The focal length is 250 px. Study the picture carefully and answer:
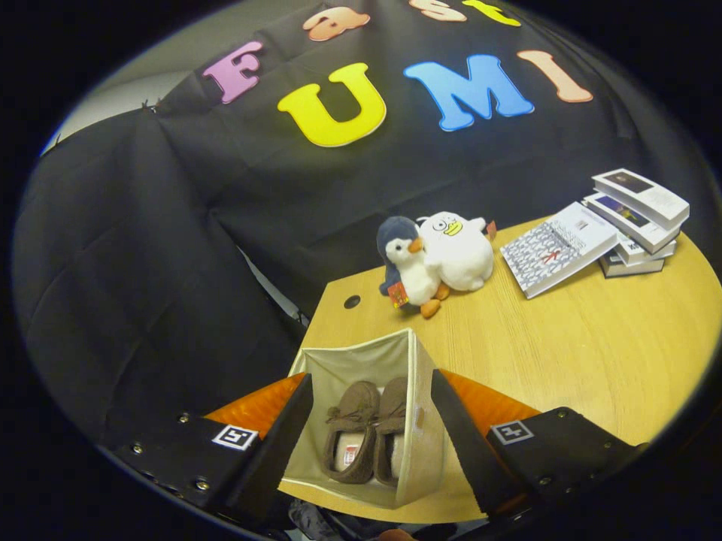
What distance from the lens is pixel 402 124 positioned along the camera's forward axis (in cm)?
60.7

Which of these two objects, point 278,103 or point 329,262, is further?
point 329,262

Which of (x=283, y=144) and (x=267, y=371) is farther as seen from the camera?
(x=267, y=371)

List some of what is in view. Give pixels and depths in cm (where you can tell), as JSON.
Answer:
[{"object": "wooden counter", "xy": [582, 346]}, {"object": "cloth storage box", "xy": [371, 357], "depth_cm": 32.9}, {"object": "white duck", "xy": [460, 252], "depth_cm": 46.4}]

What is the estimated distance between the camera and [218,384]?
2.207 ft

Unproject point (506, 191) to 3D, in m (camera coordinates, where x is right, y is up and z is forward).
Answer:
(0.461, 0.298, 0.655)

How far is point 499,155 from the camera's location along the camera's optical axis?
59.3 cm

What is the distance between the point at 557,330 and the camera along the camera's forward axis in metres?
0.315

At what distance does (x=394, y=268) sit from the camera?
50.9 cm

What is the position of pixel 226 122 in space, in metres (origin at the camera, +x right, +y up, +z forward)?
(-0.489, 0.613, 0.629)

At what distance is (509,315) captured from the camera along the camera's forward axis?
40.1cm

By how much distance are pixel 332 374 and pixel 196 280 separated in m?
0.659

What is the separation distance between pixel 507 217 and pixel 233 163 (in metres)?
0.975

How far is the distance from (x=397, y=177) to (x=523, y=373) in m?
0.685

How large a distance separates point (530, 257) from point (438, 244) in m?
0.207

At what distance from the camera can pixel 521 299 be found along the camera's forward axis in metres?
0.411

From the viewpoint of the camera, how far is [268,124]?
64.2 centimetres

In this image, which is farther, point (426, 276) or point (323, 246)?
point (323, 246)
